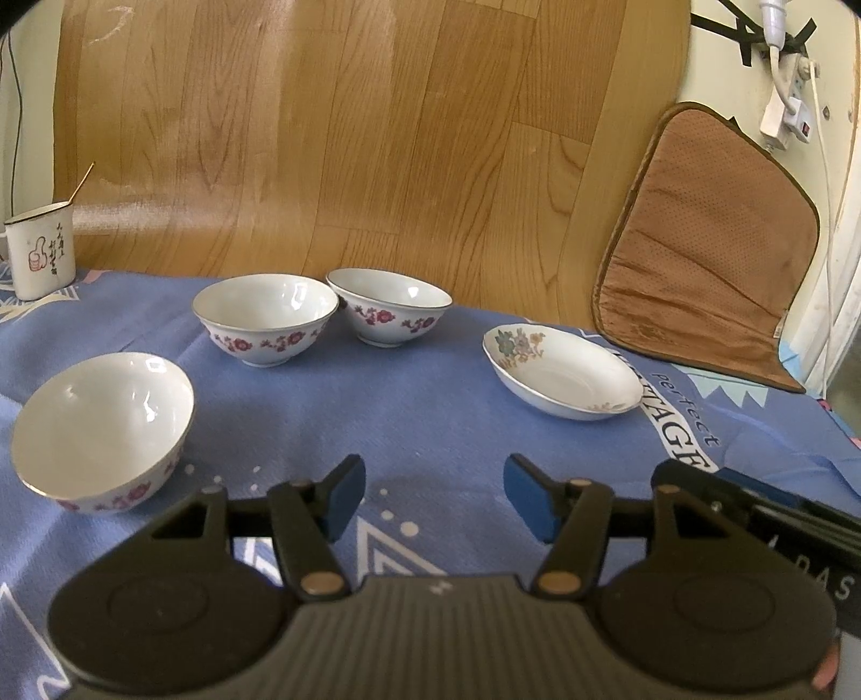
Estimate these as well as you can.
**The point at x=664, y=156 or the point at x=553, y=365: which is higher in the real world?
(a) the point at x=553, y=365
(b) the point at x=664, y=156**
(b)

